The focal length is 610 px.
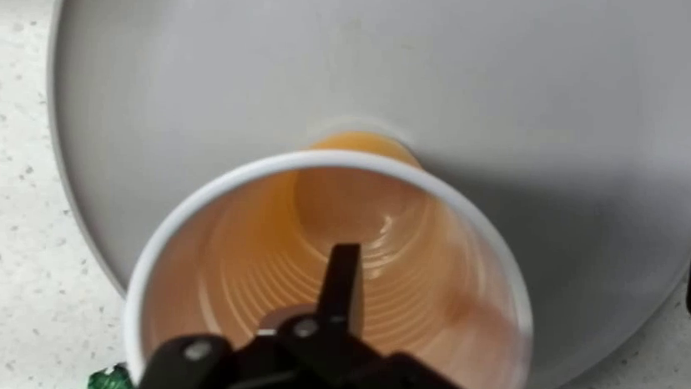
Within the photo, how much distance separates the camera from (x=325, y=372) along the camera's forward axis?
10.0 cm

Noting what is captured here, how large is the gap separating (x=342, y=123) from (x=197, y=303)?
0.335ft

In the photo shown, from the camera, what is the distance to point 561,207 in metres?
0.253

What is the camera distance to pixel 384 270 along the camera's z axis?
0.249 m

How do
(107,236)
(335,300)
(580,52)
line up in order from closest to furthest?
(335,300) → (580,52) → (107,236)

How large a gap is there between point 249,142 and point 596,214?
0.489ft

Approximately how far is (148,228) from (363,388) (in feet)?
0.618

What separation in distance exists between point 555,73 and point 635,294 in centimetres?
10.1

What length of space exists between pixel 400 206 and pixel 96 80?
126mm

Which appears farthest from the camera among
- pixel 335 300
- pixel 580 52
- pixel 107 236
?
pixel 107 236

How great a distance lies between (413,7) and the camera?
0.235m

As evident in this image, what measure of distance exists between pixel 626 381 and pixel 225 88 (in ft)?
0.735

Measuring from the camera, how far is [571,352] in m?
0.258

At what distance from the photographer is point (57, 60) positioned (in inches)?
9.24

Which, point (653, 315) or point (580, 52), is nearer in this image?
point (580, 52)

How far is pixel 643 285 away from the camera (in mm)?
248

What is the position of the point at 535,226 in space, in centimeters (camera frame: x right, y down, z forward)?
(8.2, 1.4, 25.5)

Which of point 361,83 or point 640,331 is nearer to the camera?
point 361,83

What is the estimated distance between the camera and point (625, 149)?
0.244m

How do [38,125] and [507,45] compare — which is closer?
[507,45]

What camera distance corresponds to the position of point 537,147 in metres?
0.246

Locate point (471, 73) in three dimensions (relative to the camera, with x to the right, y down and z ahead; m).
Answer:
(0.051, -0.049, 0.240)

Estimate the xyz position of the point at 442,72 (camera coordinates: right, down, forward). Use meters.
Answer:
(0.039, -0.049, 0.241)
